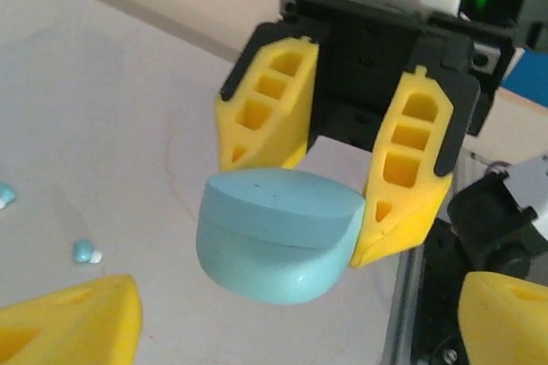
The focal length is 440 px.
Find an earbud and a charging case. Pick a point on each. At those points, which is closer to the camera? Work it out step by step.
Earbud: pixel (1, 196), depth ≈ 40.4 cm
Charging case: pixel (281, 234), depth ≈ 9.8 cm
Depths: 9.8 < 40.4
Closer: charging case
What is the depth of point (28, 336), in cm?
6.8
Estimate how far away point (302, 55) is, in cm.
15.8
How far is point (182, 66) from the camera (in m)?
0.678
